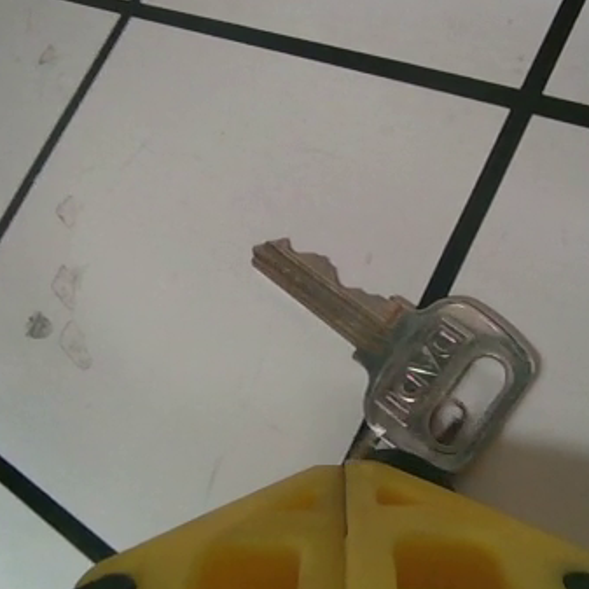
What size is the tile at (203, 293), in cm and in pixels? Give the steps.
Physical span ≈ 9.5 cm
Opposite edges: (77, 514), (332, 68)
Apparent span = sqrt((332 - 77)^2 + (514 - 68)^2) = 514 px
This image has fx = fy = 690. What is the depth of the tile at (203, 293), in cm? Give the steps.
Distance from the camera = focal length * physical span / apparent span = 690 * 9.5 / 514 = 12.8 cm
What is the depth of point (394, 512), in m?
0.075
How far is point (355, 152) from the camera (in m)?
0.126
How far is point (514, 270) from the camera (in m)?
0.107
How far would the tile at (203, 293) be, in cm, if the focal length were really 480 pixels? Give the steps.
Distance from the camera = focal length * physical span / apparent span = 480 * 9.5 / 514 = 8.9 cm
